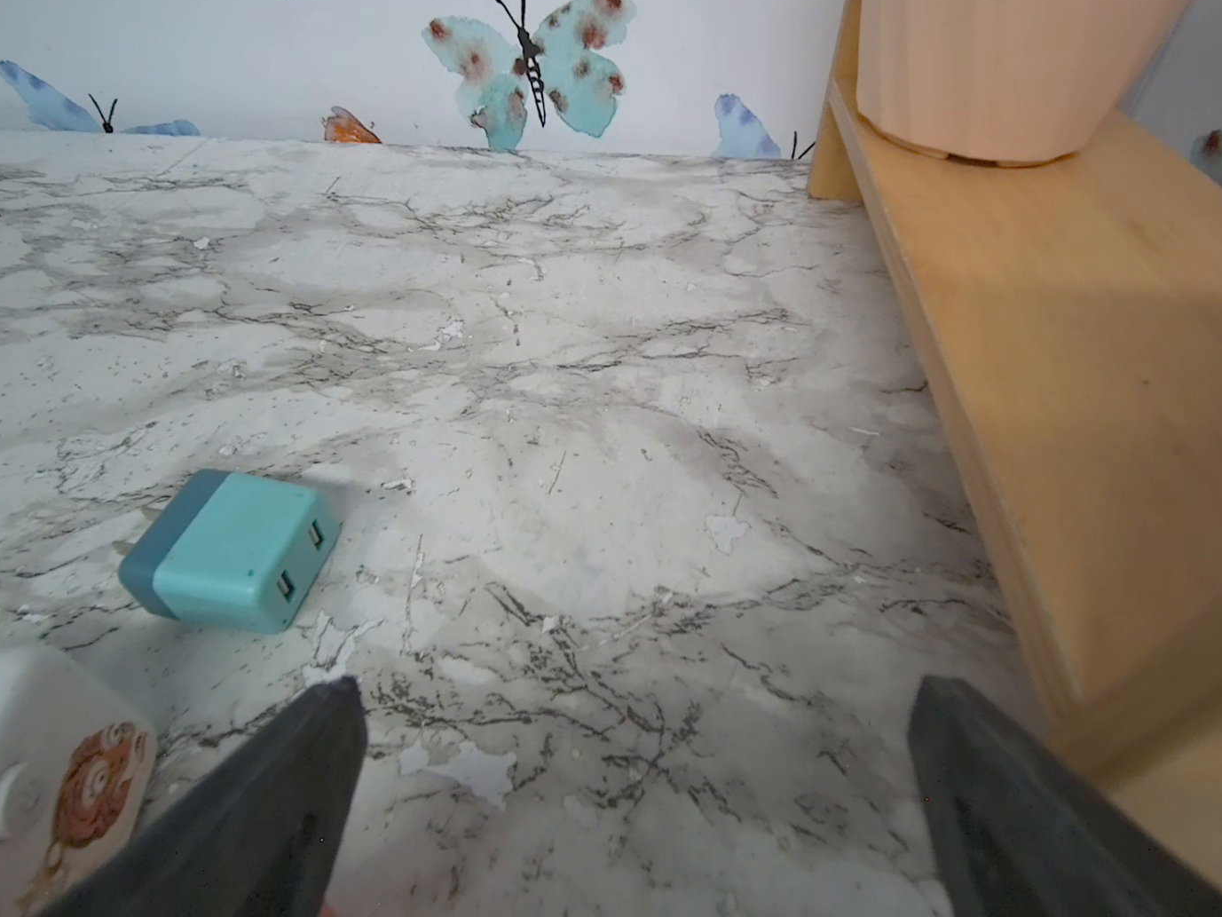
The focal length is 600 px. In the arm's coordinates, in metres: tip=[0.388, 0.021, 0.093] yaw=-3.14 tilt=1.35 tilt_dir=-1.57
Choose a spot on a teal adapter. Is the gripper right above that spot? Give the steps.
Teal adapter: at (228, 559)
Spot straight below the gripper: (612, 878)
Gap right in the picture ≈ -0.119 m
Gap up in the picture ≈ 0.065 m
Picture right, in the arm's axes = (cos(yaw), sin(yaw)) = (cos(-3.14), sin(-3.14)) = (-1.000, -0.002)
Picture up, in the arm's axes = (-sin(yaw), cos(yaw)) = (0.002, -1.000)
Move = gap right * picture right + gap up * picture up = -0.119 * (-1.000, -0.002) + 0.065 * (0.002, -1.000) = (0.119, -0.065) m
Target = tip + move = (0.388, 0.021) + (0.119, -0.065) = (0.507, -0.044) m
Length of the move = sqrt(0.119^2 + (-0.065)^2) = 0.136 m
Lined up (within 0.02 m)? 0.136 >= 0.02, so no
